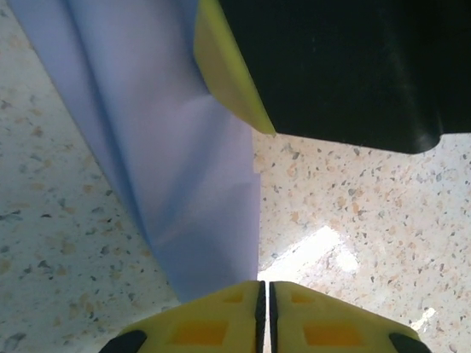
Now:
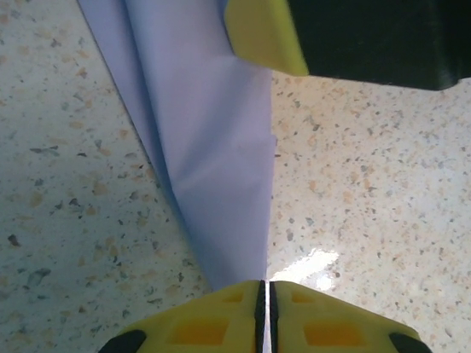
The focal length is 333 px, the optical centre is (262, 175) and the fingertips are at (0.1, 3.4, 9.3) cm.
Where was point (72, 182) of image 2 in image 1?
[38, 244]
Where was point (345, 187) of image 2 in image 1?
[331, 214]
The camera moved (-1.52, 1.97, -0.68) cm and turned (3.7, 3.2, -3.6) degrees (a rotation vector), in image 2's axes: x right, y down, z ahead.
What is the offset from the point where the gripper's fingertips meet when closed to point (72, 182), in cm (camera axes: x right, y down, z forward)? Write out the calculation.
In image 1: (38, 244)
Lens distortion: small
With the camera's turn undone = (38, 244) rotated by (-3.7, -3.2, 3.6) degrees = (1, 254)
Shift in y = 254 − 182 = 72 px
Pixels from centre = 254 − 175 = 79 px
Depth = (focal length × move down − pixels from centre × move ahead) / shift = (333 × 1.97 − 79 × (-0.68)) / 72 = (656.01 − (-53.72)) / 72 = 709.73 / 72 = 9.9 cm
Right of the camera = (x − centre x) × depth / focal length = (72 − 262) × 9.9 / 333 = -5.6 cm
Down from the camera = (y − centre y) × depth / focal length = (182 − 175) × 9.9 / 333 = 0.2 cm
Offset = (right, down, depth) − fingertips = (-5.6, 0.2, 9.9) − (0.1, 3.4, 9.3) = (-5.7, -3.2, 0.6) cm
Is that point where the fingertips would close? no
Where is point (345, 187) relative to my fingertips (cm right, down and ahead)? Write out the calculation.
In image 1: (331, 214)
Lens distortion: small
With the camera's turn undone = (331, 214) rotated by (-3.7, -3.2, 3.6) degrees = (309, 239)
Shift in y = 239 − 187 = 52 px
Pixels from centre = 239 − 175 = 64 px
Depth = (focal length × move down − pixels from centre × move ahead) / shift = (333 × 1.97 − 64 × (-0.68)) / 52 = (656.01 − (-43.52)) / 52 = 699.53 / 52 = 13.5 cm
Right of the camera = (x − centre x) × depth / focal length = (345 − 262) × 13.5 / 333 = 3.4 cm
Down from the camera = (y − centre y) × depth / focal length = (187 − 175) × 13.5 / 333 = 0.5 cm
Offset = (right, down, depth) − fingertips = (3.4, 0.5, 13.5) − (0.1, 3.4, 9.3) = (3.3, -2.9, 4.2) cm
Is that point where the fingertips would close? no
